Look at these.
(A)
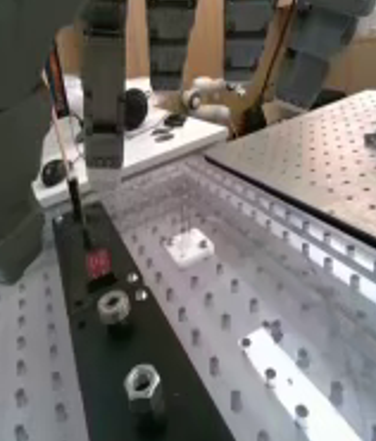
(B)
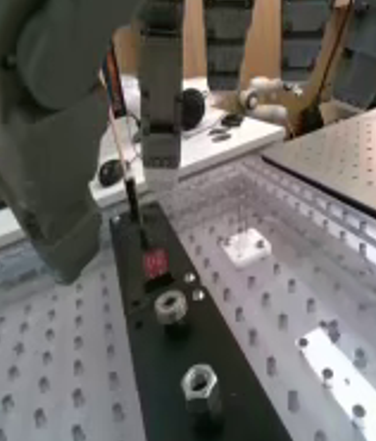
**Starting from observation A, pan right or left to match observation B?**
Left

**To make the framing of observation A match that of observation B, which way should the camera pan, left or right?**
Left

